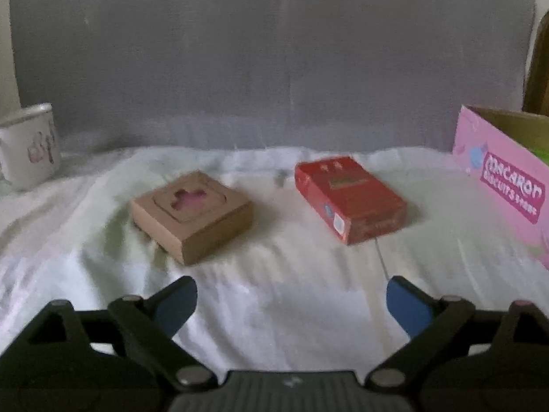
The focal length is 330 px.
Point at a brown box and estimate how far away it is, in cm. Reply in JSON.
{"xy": [193, 215], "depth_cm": 21.4}
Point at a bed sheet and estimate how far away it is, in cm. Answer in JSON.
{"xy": [287, 298], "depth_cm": 18.4}
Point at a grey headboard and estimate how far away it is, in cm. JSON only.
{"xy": [226, 34], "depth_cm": 34.9}
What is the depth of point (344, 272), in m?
0.205
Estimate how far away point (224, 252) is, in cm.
21.7
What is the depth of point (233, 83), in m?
0.380
